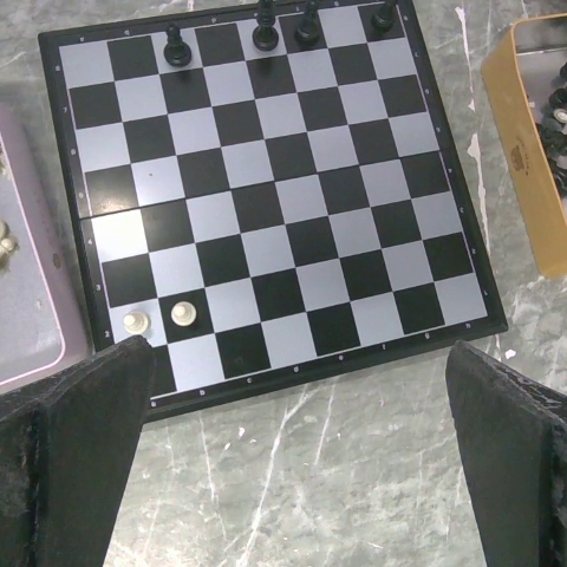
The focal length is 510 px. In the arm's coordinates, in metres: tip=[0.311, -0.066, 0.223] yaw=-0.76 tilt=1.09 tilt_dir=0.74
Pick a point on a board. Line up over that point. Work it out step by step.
Board: pixel (268, 188)
Spot straight below the gripper: (271, 369)
Error right in the image ~ -0.006 m
Error up in the image ~ 0.127 m
Image right, in the arm's axes = (cos(yaw), sin(yaw)) = (cos(-0.76), sin(-0.76)) = (0.725, -0.689)
Image up, in the arm's axes = (-sin(yaw), cos(yaw)) = (0.689, 0.725)
Move = error right * image right + error up * image up = -0.006 * (0.725, -0.689) + 0.127 * (0.689, 0.725) = (0.083, 0.096) m
Target = tip + move = (0.311, -0.066) + (0.083, 0.096) = (0.394, 0.030) m
Length of the move = sqrt(0.083**2 + 0.096**2) = 0.127 m
Already lined up (within 0.02 m)? 0.127 >= 0.02, so no
